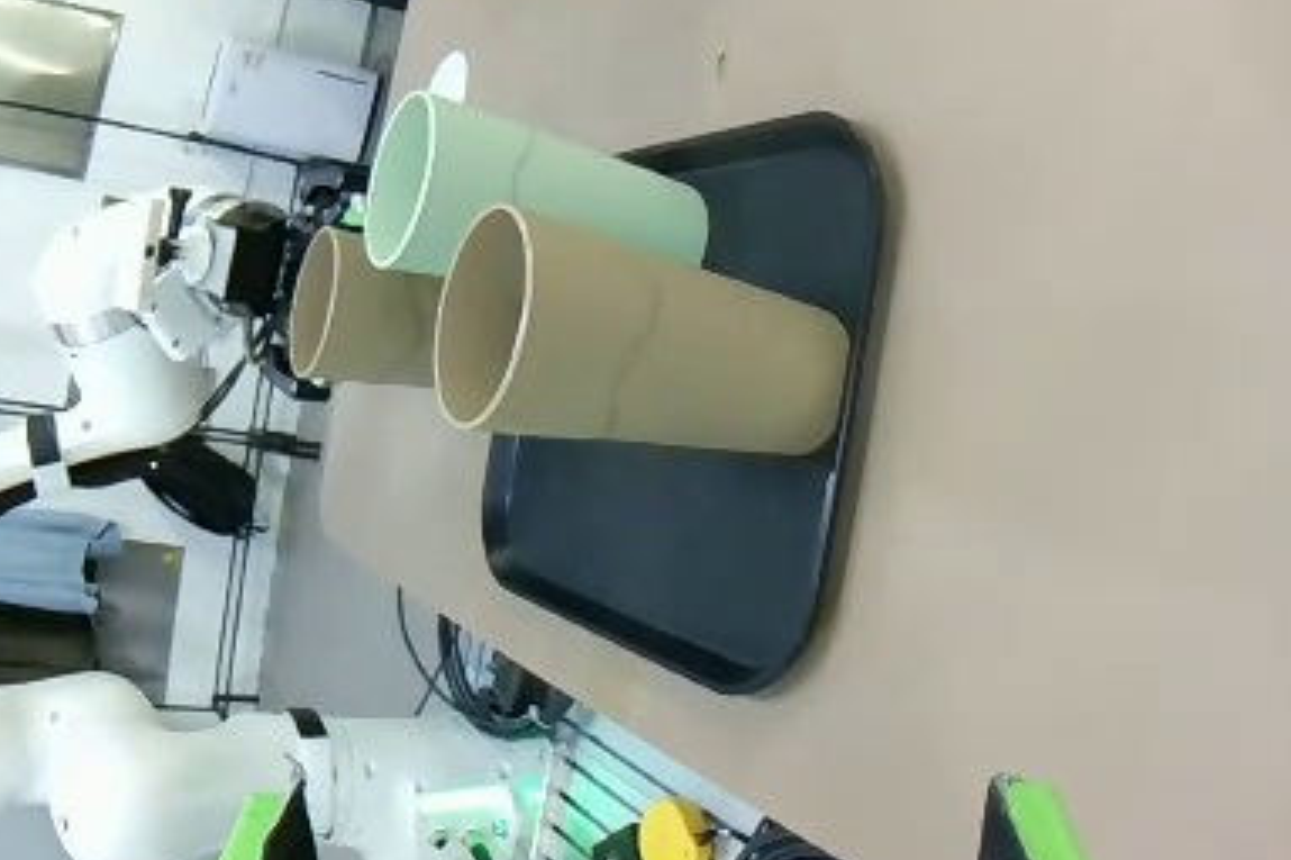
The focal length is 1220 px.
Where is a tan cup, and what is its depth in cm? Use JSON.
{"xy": [571, 332], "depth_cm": 42.5}
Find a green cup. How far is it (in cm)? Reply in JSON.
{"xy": [453, 163], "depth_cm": 52.7}
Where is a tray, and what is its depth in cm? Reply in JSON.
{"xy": [675, 551], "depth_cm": 60.6}
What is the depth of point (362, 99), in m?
4.133
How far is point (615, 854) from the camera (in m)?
0.858
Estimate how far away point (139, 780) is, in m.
0.836
